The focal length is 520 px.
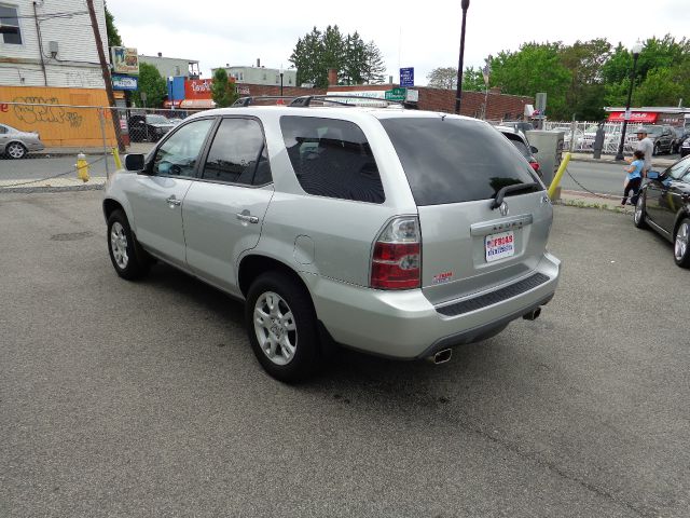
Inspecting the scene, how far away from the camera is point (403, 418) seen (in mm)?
3229

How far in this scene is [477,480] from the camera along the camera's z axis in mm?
2676

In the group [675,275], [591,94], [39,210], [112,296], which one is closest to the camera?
[112,296]

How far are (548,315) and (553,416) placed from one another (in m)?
1.94

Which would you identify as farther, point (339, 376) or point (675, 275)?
point (675, 275)

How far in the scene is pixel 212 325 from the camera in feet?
15.1

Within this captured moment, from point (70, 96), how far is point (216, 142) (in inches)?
997

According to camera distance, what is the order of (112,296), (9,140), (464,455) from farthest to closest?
(9,140) → (112,296) → (464,455)

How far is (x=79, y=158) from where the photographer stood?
1443cm

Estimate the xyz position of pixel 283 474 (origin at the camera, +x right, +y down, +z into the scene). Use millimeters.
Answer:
(-323, 1120, 2686)

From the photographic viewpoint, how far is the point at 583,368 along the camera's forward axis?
3.96 meters

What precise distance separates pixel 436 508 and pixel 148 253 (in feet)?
13.1

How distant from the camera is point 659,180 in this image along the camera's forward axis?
832 centimetres

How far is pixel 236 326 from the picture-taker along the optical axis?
4.59 meters

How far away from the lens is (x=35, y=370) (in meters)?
3.67

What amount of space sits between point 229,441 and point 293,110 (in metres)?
2.20

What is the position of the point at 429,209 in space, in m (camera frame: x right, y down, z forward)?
(0.48, -0.28, 2.90)

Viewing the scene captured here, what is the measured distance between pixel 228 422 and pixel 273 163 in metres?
1.70

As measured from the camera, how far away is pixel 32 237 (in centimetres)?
775

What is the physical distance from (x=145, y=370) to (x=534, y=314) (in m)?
2.84

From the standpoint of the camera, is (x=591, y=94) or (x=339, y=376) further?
(x=591, y=94)

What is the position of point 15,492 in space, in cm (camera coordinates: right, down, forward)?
(-160, 113, 250)

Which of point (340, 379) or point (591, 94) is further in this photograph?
point (591, 94)
